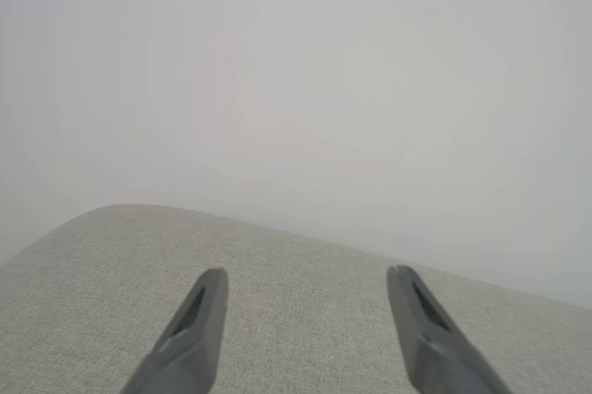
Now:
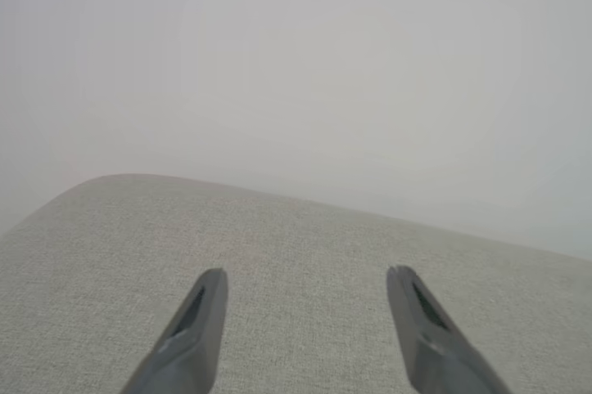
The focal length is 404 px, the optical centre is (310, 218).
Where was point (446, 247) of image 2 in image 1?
[471, 303]
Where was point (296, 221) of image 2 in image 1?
[306, 265]
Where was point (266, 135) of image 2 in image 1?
[281, 166]
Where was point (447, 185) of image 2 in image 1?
[470, 225]
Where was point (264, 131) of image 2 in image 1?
[280, 162]
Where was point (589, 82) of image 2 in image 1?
out of view
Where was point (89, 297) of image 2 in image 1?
[72, 350]
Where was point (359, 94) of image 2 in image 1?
[380, 128]
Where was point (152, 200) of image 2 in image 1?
[155, 236]
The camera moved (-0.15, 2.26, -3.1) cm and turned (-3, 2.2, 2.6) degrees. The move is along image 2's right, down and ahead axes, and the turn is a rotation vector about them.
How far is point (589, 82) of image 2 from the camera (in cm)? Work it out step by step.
In image 1: out of view, so can't triangulate
Depth by eye ≈ 59.0 cm
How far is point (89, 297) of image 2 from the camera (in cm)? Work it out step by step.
In image 1: (72, 350)
Lens distortion: small
Corrected for the turn = (72, 350) rotated by (3, -2.2, -2.6) degrees = (61, 341)
Disparity in y = 341 - 297 = 44 px
Pixels from centre = 341 - 218 = 123 px
Depth = (focal length · move down - pixels from centre · move ahead) / disparity = (404 · 2.26 - 123 · (-3.1)) / 44 = (913.04 - (-381.3)) / 44 = 1294.34 / 44 = 29.4 cm
